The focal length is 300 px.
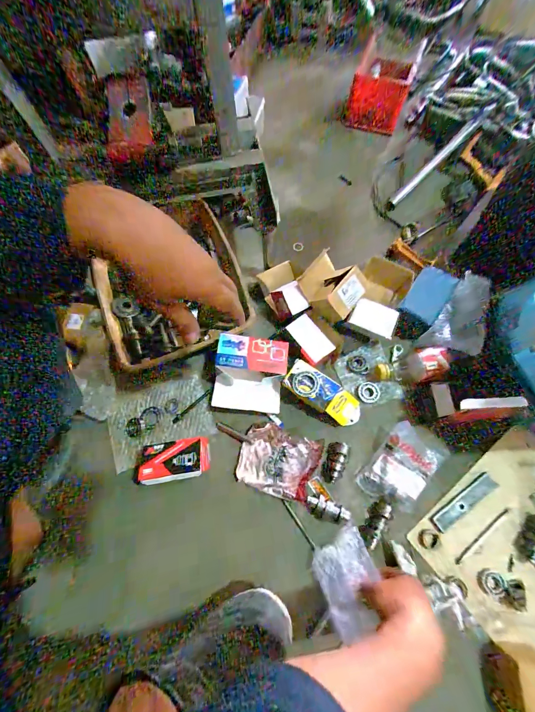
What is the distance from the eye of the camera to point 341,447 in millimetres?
515

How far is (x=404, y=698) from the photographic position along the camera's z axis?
0.928 feet

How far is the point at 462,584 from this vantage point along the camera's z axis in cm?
45.5

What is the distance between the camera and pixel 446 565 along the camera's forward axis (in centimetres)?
46.6

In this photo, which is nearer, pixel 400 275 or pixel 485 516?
pixel 485 516

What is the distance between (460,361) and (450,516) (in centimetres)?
25.7

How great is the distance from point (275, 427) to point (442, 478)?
11.74 inches

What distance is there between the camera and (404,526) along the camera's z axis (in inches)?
19.37

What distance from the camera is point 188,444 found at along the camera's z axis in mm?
492

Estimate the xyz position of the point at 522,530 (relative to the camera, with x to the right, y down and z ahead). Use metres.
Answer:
(0.412, 0.281, 0.481)

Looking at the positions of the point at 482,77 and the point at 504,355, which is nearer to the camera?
the point at 504,355

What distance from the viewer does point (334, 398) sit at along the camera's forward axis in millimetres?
521

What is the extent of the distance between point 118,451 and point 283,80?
609mm

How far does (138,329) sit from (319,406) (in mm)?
388

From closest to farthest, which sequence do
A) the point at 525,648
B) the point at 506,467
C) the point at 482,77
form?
the point at 525,648, the point at 506,467, the point at 482,77

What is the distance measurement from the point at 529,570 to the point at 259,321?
1.972ft

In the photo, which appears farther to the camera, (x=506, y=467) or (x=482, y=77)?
(x=482, y=77)

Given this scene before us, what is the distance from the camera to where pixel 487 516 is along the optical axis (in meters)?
0.493

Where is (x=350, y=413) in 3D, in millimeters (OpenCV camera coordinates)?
(150, 104, 539)

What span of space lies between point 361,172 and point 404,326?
0.454 m

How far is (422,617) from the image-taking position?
1.052 ft

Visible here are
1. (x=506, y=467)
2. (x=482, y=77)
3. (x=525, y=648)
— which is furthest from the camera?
(x=482, y=77)

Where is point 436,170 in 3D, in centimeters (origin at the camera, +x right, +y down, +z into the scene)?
(40.8, -45.0, 72.1)
